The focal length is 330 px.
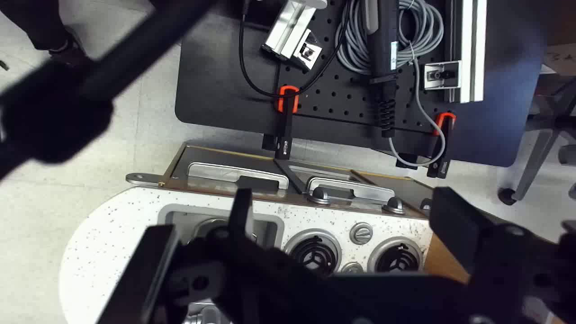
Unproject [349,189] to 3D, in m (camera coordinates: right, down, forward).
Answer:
(0.156, 0.067, 0.834)

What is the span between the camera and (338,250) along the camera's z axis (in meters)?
0.724

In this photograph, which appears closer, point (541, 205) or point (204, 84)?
point (204, 84)

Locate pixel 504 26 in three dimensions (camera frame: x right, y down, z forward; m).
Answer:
(0.415, -0.260, 0.633)

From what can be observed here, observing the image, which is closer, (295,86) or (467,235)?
(467,235)

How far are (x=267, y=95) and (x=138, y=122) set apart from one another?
0.744 metres

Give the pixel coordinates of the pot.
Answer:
[208,224]

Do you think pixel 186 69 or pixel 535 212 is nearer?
pixel 186 69

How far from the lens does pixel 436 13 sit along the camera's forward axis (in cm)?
56.0

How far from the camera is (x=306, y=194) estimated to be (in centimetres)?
78.6

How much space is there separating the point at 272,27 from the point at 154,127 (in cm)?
77.4

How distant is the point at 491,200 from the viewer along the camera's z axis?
1543 mm

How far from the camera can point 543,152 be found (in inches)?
56.52

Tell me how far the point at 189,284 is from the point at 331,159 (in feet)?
3.841

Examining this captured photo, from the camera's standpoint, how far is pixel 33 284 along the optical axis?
118.5 centimetres

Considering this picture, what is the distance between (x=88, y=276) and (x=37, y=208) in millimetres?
682

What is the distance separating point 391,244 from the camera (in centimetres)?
75.4

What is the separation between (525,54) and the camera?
65.4 centimetres
